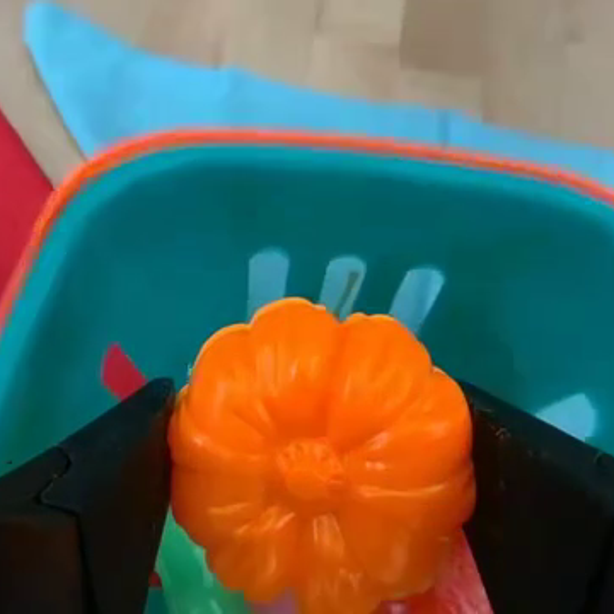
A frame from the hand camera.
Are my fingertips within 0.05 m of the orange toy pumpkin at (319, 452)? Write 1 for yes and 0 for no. 1
